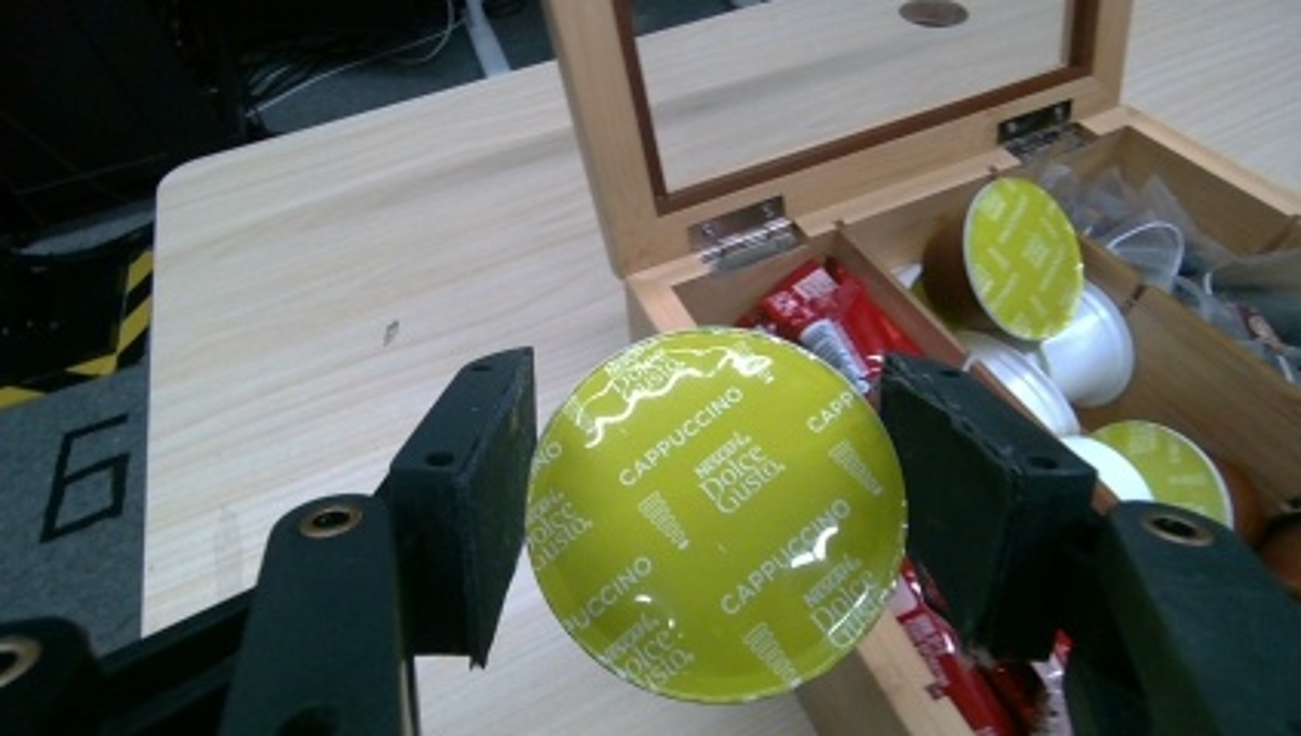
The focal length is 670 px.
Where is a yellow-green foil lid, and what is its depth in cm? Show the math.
Position in the image: (719, 513)
Endpoints: (529, 515), (903, 515)
Apparent size = 903 − 529 = 374 px
True size ≈ 4.9 cm
Distance from the camera = focal length × true size ÷ apparent size = 670 × 4.9 ÷ 374 = 8.8 cm
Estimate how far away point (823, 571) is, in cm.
8.2
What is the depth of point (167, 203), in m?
0.403
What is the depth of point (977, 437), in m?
0.077
